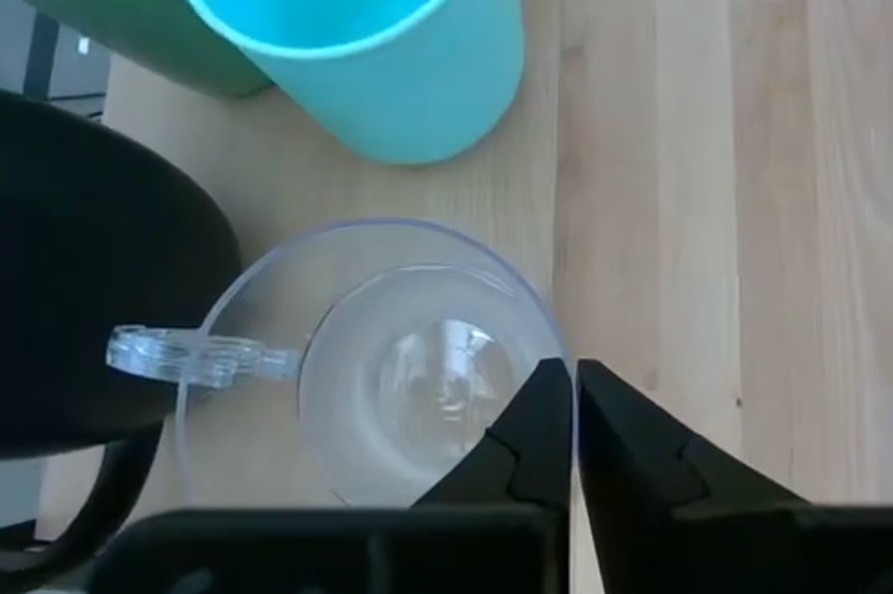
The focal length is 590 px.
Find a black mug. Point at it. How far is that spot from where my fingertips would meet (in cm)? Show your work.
Where the fingertips would meet: pixel (573, 391), depth ≈ 11.0 cm
Black mug: pixel (86, 243), depth ≈ 13.6 cm
Ahead = object depth − fingertip depth = 13.6 − 11.0 = 2.6 cm
Right of the fingertips ≈ -11.1 cm
Down from the fingertips ≈ -3.0 cm
Straight-line distance = √(ahead² + right² + down²) = √(2.6² + (-11.1)² + (-3.0)²) = 11.8 cm
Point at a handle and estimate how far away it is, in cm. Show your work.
Position in the image: (158, 354)
Edge pixels: (199, 384), (206, 337)
Size in pixels = √((206 − 199)² + (384 − 337)²) = 48 px
Actual size ≈ 1.1 cm
Distance from the camera = focal length × actual size ÷ size in pixels = 590 × 1.1 ÷ 48 = 13.5 cm
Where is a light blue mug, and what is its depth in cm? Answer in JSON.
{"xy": [383, 35], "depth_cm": 13.3}
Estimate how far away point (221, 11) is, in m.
0.14
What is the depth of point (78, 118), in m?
0.15
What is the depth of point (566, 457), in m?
0.07
